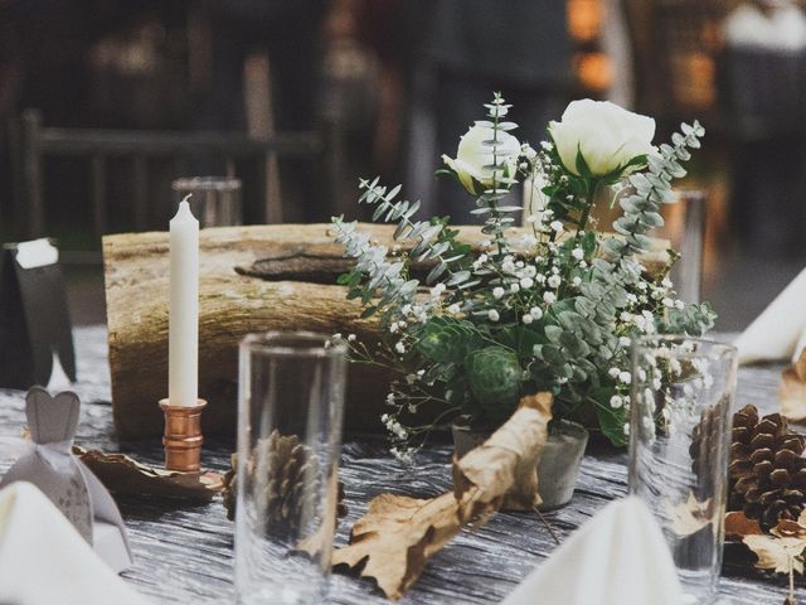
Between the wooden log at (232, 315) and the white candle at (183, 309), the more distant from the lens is the wooden log.
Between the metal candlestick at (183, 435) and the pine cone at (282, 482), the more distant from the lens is the metal candlestick.
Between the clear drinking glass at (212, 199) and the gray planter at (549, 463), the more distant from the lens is the clear drinking glass.
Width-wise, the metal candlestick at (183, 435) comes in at 0.03 metres.
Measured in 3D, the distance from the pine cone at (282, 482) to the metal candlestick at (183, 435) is 0.26 metres.
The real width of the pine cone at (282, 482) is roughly 0.07 metres.
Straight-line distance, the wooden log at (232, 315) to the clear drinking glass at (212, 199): 0.34 metres.
